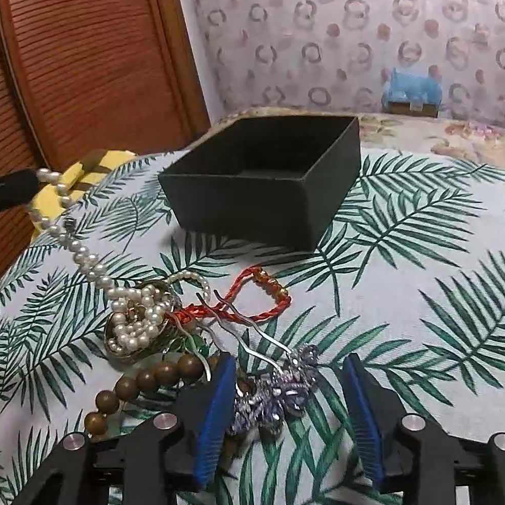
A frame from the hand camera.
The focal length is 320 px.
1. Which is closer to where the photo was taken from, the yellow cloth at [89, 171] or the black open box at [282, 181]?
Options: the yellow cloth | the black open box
the black open box
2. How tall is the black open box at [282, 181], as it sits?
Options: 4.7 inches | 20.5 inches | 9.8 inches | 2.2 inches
2.2 inches
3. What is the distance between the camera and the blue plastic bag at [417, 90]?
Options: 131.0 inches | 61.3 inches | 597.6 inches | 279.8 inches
61.3 inches
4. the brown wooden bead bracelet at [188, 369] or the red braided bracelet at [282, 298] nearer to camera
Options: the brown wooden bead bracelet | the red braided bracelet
the brown wooden bead bracelet
